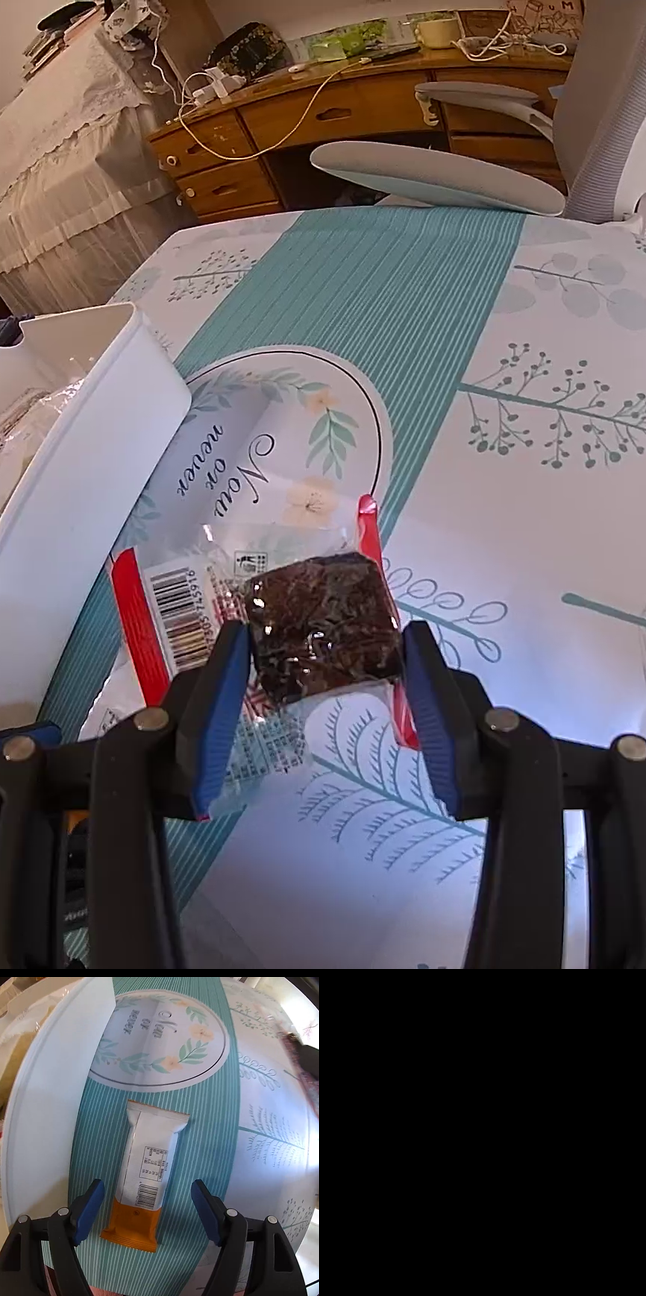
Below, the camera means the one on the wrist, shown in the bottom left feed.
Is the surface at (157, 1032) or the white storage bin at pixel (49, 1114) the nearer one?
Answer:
white storage bin at pixel (49, 1114)
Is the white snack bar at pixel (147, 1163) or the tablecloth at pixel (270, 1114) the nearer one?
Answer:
white snack bar
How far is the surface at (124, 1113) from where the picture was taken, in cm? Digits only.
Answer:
13.7
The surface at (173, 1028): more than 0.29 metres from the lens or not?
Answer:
no
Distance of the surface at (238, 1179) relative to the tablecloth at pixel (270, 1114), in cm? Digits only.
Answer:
8.5
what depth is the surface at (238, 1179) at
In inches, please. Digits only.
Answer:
5.3
